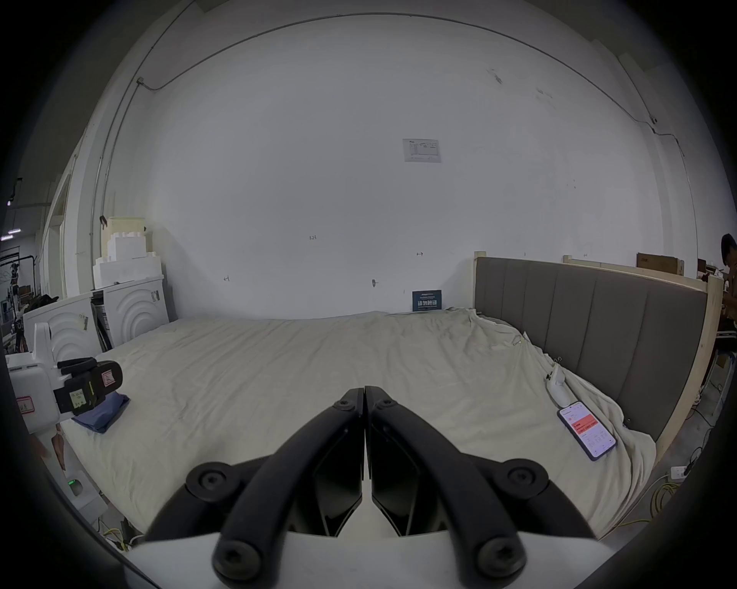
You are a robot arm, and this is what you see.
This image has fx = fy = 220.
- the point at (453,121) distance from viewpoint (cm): 104.7
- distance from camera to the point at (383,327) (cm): 98.3
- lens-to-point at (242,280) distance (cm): 126.9
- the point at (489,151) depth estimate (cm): 107.6
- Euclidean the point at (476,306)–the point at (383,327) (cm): 54.1
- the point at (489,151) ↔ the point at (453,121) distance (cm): 30.4
